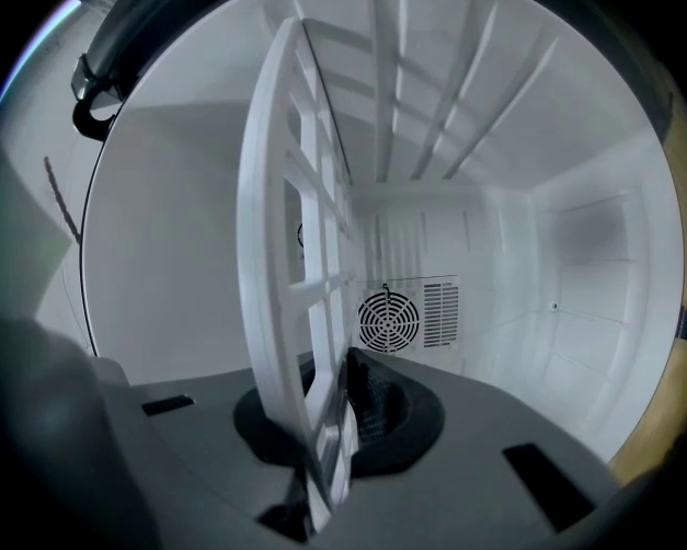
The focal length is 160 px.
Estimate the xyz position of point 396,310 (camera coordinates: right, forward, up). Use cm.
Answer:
(6.5, 19.7, -4.4)

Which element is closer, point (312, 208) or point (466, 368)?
point (312, 208)

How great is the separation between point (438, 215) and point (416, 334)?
154 millimetres

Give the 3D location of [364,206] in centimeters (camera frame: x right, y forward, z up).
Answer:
(2.5, 18.6, 8.1)

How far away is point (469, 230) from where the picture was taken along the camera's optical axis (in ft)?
0.582

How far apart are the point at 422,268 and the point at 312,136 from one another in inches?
6.90

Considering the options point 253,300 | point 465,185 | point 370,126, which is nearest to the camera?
point 253,300

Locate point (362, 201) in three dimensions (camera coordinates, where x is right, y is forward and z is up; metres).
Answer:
(0.022, 0.184, 0.088)

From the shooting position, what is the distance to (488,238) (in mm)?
176

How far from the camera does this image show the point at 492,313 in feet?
0.612

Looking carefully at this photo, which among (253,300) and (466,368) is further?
(466,368)

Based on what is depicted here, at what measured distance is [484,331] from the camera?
191mm

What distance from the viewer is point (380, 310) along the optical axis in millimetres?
199

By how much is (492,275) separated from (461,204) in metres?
0.106

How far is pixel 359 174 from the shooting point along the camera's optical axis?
15.6cm

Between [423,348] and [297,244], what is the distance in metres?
0.219

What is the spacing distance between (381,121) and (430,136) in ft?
0.159

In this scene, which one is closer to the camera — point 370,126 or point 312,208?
point 312,208

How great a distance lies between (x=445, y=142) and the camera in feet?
0.357

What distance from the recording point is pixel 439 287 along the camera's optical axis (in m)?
0.190

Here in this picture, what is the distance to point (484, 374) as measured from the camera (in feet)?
0.646

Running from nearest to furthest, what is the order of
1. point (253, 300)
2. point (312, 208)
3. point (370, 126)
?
point (253, 300) → point (312, 208) → point (370, 126)

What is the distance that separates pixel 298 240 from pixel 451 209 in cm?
20.1
